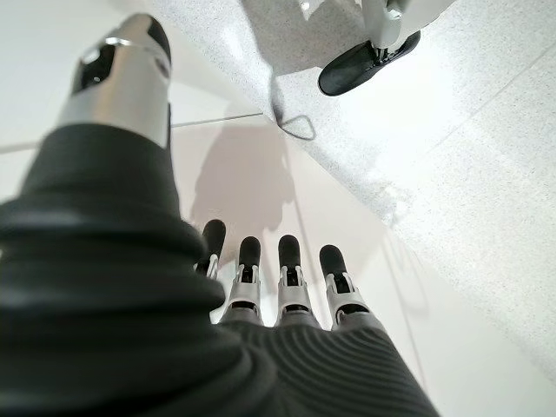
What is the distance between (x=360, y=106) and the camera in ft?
1.862

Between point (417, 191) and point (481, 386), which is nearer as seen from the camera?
point (481, 386)

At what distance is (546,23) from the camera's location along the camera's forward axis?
0.472 m

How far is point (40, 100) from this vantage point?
0.497 feet

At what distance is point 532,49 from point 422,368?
579mm

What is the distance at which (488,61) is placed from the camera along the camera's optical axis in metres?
0.505

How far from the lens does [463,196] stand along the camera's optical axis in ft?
1.861

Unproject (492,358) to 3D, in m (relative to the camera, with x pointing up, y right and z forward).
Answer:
(-0.237, 0.334, 0.404)

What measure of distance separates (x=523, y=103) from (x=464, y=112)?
0.093 metres

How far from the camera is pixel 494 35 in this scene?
0.492 m

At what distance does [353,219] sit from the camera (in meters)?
0.420

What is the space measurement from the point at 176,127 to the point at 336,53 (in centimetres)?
43.9

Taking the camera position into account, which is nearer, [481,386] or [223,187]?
[223,187]

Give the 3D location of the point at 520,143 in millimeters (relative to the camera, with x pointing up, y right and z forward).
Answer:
(93, 489, 527)

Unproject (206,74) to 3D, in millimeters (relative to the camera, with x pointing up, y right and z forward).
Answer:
(183, -81, 426)

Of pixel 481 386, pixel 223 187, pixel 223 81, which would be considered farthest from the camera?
pixel 223 81

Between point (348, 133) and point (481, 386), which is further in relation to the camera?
point (348, 133)

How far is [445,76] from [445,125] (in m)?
0.091

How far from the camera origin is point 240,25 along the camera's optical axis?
0.571 meters

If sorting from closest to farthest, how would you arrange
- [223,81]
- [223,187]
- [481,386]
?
[223,187] < [481,386] < [223,81]

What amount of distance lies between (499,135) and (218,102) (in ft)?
1.745

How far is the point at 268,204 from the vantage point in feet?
0.841

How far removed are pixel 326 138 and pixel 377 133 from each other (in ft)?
0.335
